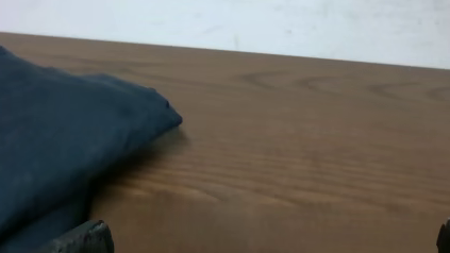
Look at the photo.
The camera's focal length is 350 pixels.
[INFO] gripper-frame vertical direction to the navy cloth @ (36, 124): down
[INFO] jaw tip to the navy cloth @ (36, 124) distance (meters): 0.24
